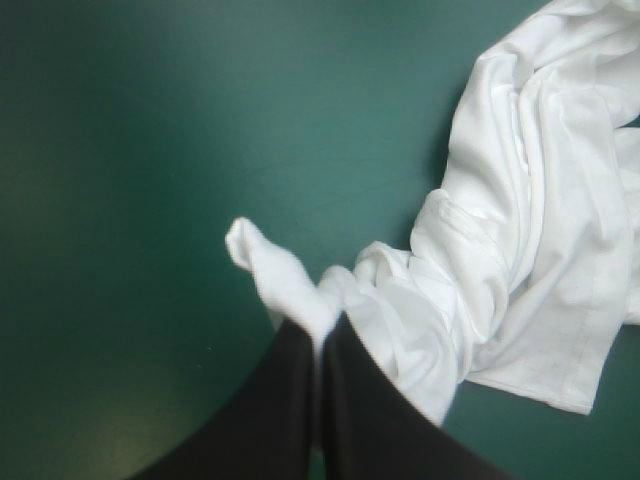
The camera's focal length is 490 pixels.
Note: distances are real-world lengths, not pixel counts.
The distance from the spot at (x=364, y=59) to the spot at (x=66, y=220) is 25.8 cm.
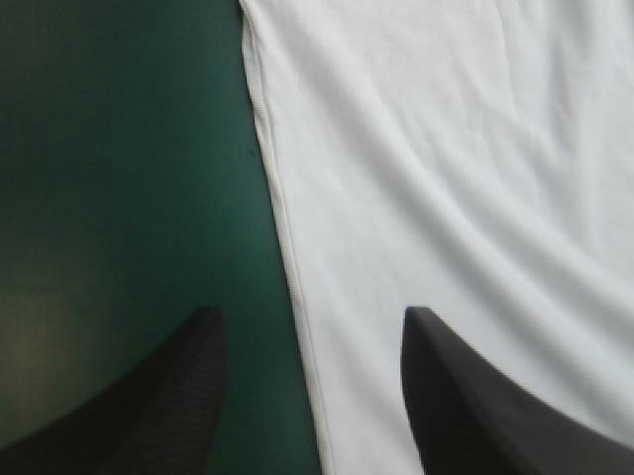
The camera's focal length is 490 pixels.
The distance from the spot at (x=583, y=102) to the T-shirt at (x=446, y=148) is 7.8 cm.
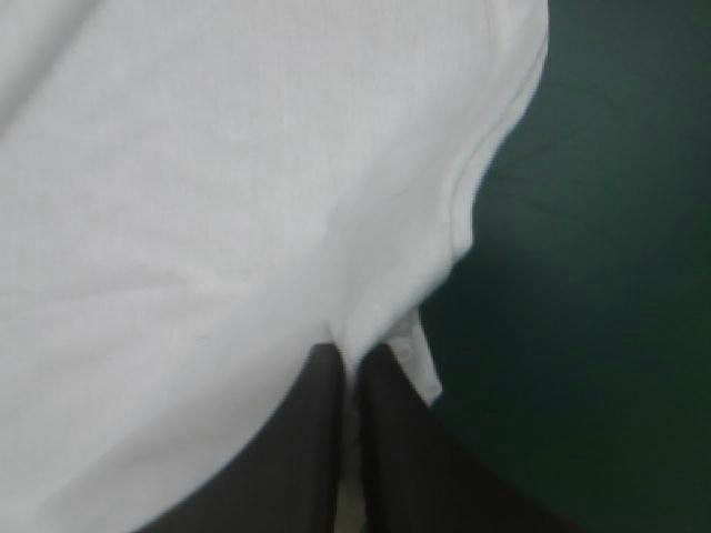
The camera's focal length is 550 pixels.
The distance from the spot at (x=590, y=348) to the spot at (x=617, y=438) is 3.8 cm.
